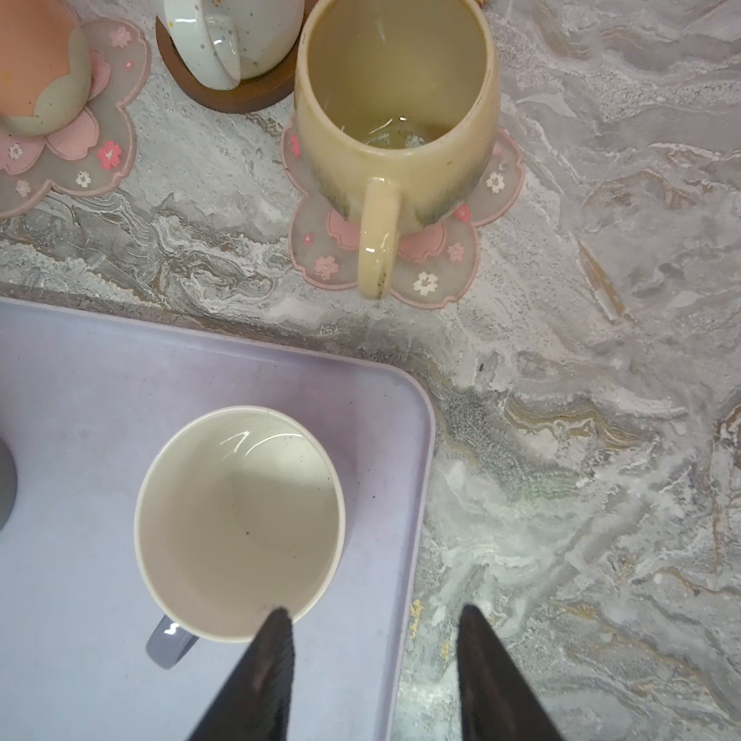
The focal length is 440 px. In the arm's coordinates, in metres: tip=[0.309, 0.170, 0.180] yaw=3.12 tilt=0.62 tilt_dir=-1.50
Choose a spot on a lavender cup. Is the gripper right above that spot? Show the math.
Lavender cup: at (239, 523)
Where the gripper would land: (386, 519)
Gap right in the picture ≈ -0.085 m
Gap up in the picture ≈ -0.001 m
Picture right, in the arm's axes = (cos(yaw), sin(yaw)) = (cos(3.12), sin(3.12)) = (-1.000, 0.022)
Picture up, in the arm's axes = (-sin(yaw), cos(yaw)) = (-0.022, -1.000)
Move = gap right * picture right + gap up * picture up = -0.085 * (-1.000, 0.022) + (-0.001) * (-0.022, -1.000) = (0.085, -0.001) m
Goal = tip + move = (0.309, 0.170) + (0.085, -0.001) = (0.394, 0.169) m
Length of the move = sqrt(0.085^2 + (-0.001)^2) = 0.085 m
Lined up (within 0.02 m)? 0.085 >= 0.02, so no
